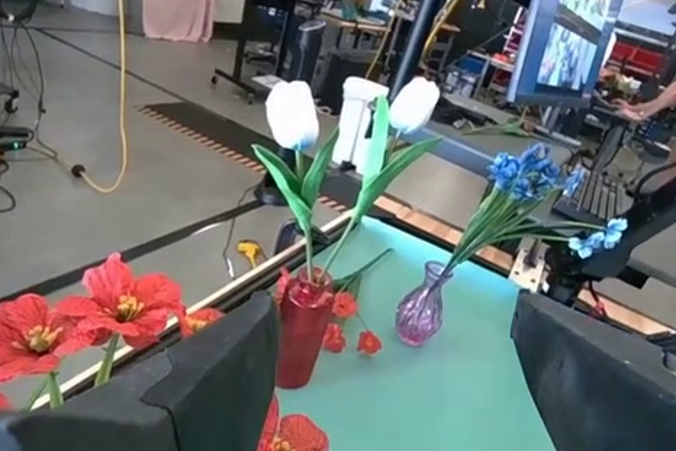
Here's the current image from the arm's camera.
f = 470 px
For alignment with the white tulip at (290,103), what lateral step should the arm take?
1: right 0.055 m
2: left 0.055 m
2
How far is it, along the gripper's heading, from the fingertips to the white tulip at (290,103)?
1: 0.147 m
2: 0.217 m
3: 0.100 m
2
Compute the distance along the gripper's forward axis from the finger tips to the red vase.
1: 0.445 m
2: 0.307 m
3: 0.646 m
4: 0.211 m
2
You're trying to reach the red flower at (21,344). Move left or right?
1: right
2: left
2
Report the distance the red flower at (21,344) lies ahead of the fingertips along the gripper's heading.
0.018 m
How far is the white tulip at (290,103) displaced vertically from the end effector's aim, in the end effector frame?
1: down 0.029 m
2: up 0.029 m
2
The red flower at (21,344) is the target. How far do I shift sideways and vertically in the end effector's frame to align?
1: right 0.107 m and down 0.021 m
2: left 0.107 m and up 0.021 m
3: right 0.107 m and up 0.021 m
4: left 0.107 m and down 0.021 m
4
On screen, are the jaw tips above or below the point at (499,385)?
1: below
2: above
2
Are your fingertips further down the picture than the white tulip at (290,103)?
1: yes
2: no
1
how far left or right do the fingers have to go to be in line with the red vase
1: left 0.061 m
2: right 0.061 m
1
